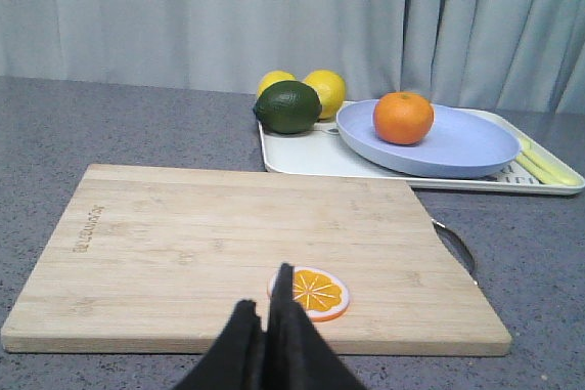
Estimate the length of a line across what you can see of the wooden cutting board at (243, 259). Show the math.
True size ≈ 32.3 cm
Edge pixels: (39, 258), (456, 261)
Size in the image = √((456 − 39)² + (261 − 258)²) = 417 px
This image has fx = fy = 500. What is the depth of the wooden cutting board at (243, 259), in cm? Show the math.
Depth = focal length × true size / size in the image = 500 × 32.3 / 417 = 38.7 cm
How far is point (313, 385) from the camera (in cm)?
8.1
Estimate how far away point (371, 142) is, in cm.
65.3
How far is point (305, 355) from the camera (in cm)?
9.1
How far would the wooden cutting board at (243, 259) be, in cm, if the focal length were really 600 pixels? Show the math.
Depth = focal length × true size / size in the image = 600 × 32.3 / 417 = 46.5 cm
